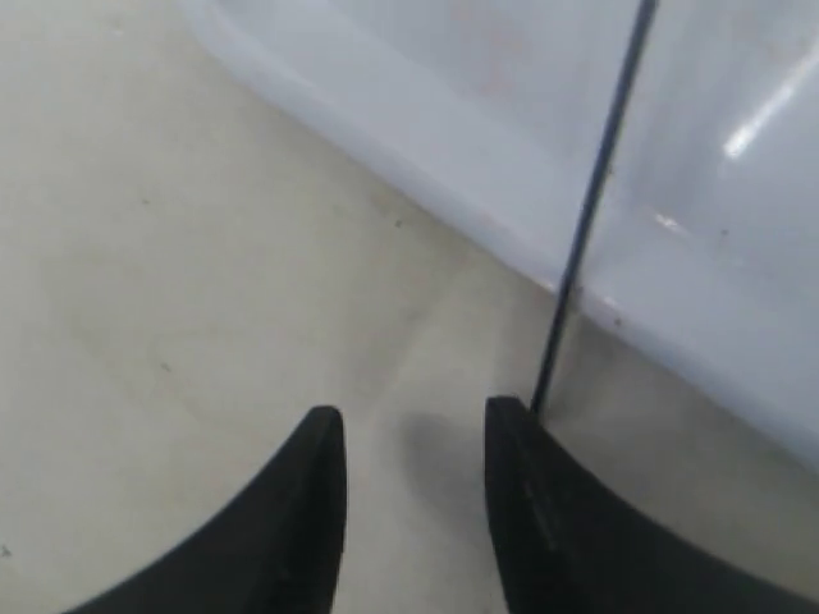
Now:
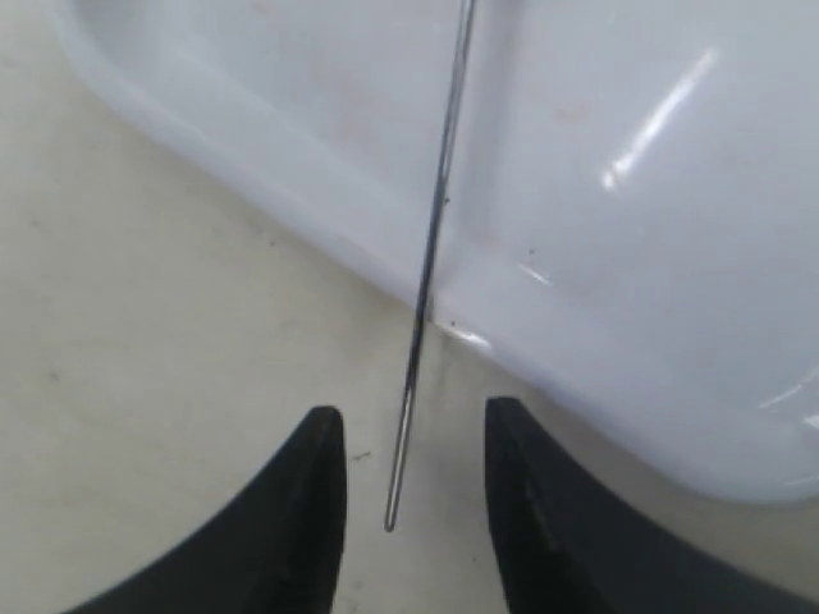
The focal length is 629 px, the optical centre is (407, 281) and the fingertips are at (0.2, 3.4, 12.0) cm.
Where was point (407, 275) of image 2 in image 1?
[554, 260]
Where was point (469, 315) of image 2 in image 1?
[627, 309]
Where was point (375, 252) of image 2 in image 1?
[518, 233]
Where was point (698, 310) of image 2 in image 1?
out of view
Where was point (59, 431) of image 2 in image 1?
[170, 426]
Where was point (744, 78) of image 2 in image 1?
out of view
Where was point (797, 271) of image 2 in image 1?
out of view
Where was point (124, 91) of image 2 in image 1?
[240, 47]
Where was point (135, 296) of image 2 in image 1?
[247, 282]
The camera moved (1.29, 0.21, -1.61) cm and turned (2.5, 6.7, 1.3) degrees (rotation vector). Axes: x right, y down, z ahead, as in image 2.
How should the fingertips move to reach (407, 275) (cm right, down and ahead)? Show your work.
Match in image 1: (554, 260)
Lens distortion: small
Without the rotation = (554, 260) rotated by (-2.5, -6.7, -1.3) degrees = (478, 285)
Disparity in x = 478 − 407 = 71 px
Pixels from centre = 478 − 407 = 71 px
Depth = (focal length × move right − pixels from centre × move ahead) / disparity = (629 × 1.29 − 71 × (-1.61)) / 71 = (811.41 − (-114.31)) / 71 = 925.72 / 71 = 13.0 cm
Right of the camera = (x − centre x) × depth / focal length = (407 − 407) × 13.0 / 629 = 0.0 cm
Down from the camera = (y − centre y) × depth / focal length = (275 − 281) × 13.0 / 629 = -0.1 cm
From the fingertips = (right, down, depth) − fingertips = (0.0, -0.1, 13.0) − (0.2, 3.4, 12.0) = (-0.2, -3.5, 1.0) cm
If I closed now, would that point be between the fingertips? no
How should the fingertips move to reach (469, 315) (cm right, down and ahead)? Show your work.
Match in image 1: (627, 309)
Lens distortion: small
Without the rotation = (627, 309) rotated by (-2.5, -6.7, -1.3) degrees = (549, 331)
Disparity in x = 549 − 469 = 80 px
Pixels from centre = 549 − 407 = 142 px
Depth = (focal length × move right − pixels from centre × move ahead) / disparity = (629 × 1.29 − 142 × (-1.61)) / 80 = (811.41 − (-228.62)) / 80 = 1040.03 / 80 = 13.0 cm
Right of the camera = (x − centre x) × depth / focal length = (469 − 407) × 13.0 / 629 = 1.3 cm
Down from the camera = (y − centre y) × depth / focal length = (315 − 281) × 13.0 / 629 = 0.7 cm
From the fingertips = (right, down, depth) − fingertips = (1.3, 0.7, 13.0) − (0.2, 3.4, 12.0) = (1.1, -2.7, 1.0) cm
If I closed now, would that point be between the fingertips? no
